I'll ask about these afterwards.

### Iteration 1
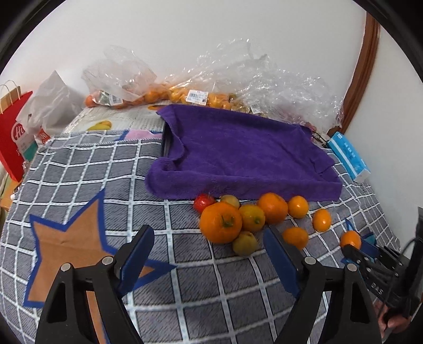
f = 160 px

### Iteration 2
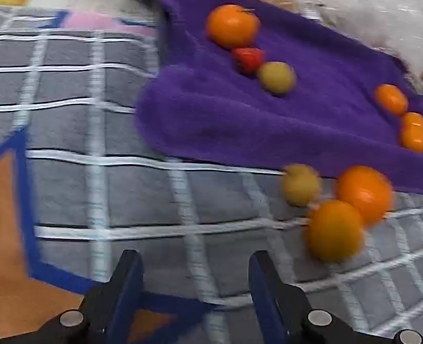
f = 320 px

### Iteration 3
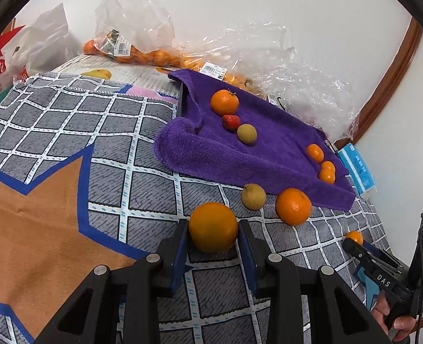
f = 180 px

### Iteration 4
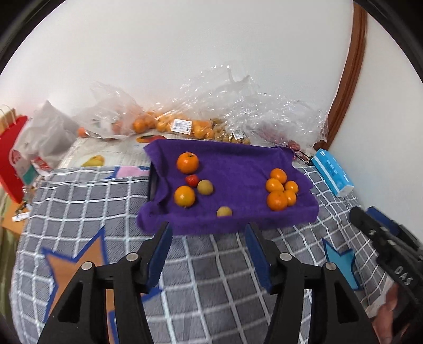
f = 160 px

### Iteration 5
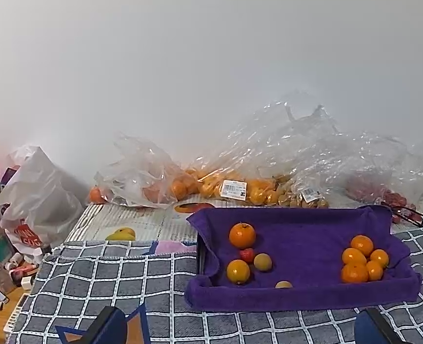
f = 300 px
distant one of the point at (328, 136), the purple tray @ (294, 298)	point at (328, 136)
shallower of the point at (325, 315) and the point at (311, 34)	point at (325, 315)
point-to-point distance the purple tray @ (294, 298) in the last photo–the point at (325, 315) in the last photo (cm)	5.3
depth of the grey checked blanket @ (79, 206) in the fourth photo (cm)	21.4
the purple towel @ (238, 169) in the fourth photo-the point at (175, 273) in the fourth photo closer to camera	point at (175, 273) in the fourth photo
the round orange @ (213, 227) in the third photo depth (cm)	10.1
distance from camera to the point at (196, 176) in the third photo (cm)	16.1
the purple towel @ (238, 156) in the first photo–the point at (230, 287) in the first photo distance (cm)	20.0
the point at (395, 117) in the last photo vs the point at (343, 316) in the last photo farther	point at (395, 117) in the last photo
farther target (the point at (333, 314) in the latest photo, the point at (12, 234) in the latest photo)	point at (12, 234) in the latest photo
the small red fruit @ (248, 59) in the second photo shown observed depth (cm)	23.0
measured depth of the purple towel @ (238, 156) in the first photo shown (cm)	26.7
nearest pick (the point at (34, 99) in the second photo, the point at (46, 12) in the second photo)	point at (34, 99) in the second photo
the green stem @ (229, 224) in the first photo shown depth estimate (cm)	14.5
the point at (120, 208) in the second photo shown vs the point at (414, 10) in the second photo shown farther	point at (414, 10) in the second photo shown
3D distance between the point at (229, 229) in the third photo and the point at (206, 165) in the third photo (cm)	6.4
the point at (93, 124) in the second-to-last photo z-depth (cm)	29.5
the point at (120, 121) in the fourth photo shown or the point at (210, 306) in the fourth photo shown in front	point at (210, 306) in the fourth photo shown
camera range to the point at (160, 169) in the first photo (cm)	16.9
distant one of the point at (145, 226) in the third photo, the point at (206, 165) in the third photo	point at (206, 165) in the third photo
